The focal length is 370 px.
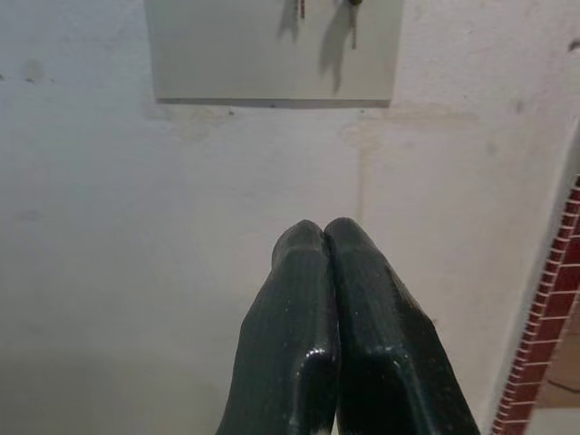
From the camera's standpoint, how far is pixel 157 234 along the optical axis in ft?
1.798

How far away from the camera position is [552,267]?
58.2 cm

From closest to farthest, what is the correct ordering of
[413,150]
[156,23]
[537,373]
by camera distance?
[156,23], [413,150], [537,373]

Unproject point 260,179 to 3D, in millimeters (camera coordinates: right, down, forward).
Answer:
(-41, -45, 522)

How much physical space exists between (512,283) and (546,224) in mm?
112

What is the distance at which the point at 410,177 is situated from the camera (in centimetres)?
53.1

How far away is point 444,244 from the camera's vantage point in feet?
1.898

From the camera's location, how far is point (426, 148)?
0.515 m

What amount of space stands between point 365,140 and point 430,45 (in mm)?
139

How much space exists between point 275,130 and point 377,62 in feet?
0.506

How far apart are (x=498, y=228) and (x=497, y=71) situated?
23.6 cm

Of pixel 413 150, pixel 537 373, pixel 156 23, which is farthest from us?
pixel 537 373

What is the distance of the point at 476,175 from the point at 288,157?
10.81 inches

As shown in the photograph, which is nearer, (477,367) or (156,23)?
(156,23)

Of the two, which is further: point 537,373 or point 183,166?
point 537,373

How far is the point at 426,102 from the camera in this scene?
48.9cm

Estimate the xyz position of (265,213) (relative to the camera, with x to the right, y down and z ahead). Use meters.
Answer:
(-0.034, 0.002, 0.543)

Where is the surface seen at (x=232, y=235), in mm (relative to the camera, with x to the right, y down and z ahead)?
(-85, 34, 554)

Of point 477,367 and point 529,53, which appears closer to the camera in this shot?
point 529,53

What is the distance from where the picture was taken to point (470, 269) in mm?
601

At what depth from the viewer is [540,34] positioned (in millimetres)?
466

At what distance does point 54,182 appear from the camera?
51.1 cm

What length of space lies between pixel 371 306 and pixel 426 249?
55.7cm
